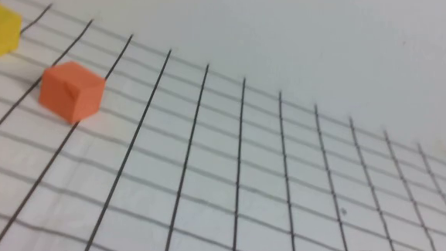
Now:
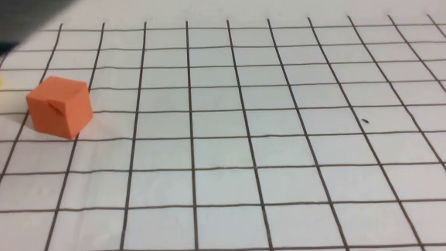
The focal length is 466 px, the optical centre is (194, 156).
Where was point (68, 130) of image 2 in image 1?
[71, 115]
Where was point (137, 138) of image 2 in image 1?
[133, 147]
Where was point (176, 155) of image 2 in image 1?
[166, 176]
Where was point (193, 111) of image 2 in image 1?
[192, 144]
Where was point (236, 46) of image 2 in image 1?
[246, 103]
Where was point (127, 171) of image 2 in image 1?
[116, 173]
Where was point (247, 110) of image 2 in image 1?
[242, 161]
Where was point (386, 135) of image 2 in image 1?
[359, 231]
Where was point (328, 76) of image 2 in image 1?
[320, 160]
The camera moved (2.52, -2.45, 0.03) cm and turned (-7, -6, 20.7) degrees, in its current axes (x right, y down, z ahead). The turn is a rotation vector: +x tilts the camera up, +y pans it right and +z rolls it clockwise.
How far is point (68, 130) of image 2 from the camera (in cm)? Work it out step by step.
Same point in image 1: (71, 115)
Lens distortion: small
With the camera's turn undone = (71, 115) rotated by (7, 6, -20.7) degrees = (103, 97)
Shift in x = 103 - 68 = 35 px
Pixels from centre = 103 - 194 = -91 px
Depth = (focal length · move right - pixels from centre · move ahead) / shift = (466 · 2.52 - (-91) · 0.03) / 35 = (1174.32 - (-2.73)) / 35 = 1177.05 / 35 = 33.6 cm
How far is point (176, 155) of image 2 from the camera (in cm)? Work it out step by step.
Same point in image 1: (166, 176)
Lens distortion: small
With the camera's turn undone = (166, 176) rotated by (7, 6, -20.7) degrees = (213, 120)
Shift in x = 213 - 176 = 37 px
Pixels from centre = 213 - 194 = 19 px
Depth = (focal length · move right - pixels from centre · move ahead) / shift = (466 · 2.52 - 19 · 0.03) / 37 = (1174.32 - 0.57) / 37 = 1173.75 / 37 = 31.7 cm
